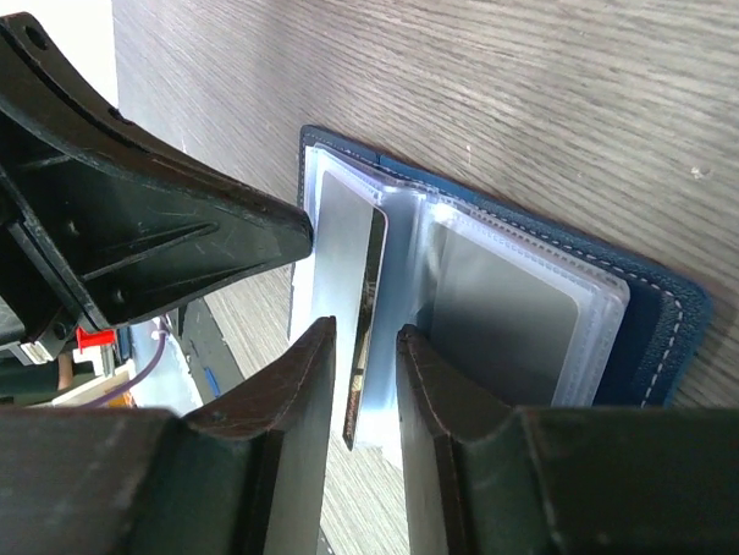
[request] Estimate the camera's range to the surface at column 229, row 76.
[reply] About 26.5 centimetres.
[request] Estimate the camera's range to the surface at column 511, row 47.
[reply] About 11.0 centimetres.
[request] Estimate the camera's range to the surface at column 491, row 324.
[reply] About 11.8 centimetres.
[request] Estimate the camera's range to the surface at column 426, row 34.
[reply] About 13.2 centimetres.
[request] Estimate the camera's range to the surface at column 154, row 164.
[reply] About 15.9 centimetres.
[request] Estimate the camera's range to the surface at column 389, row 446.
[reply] About 17.1 centimetres.
